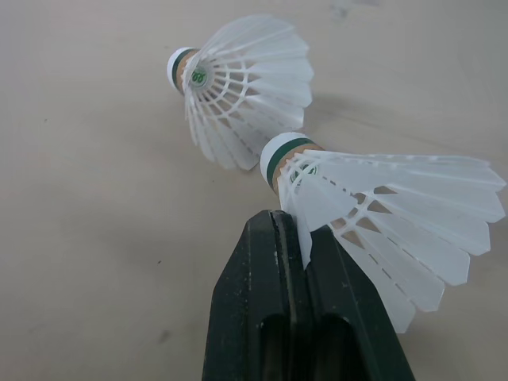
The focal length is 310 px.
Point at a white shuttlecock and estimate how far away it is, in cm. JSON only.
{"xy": [242, 83], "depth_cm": 15.1}
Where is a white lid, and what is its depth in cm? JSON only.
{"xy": [284, 138], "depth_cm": 12.5}
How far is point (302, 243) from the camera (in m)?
0.07
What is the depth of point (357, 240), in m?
0.11
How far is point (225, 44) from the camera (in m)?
0.15
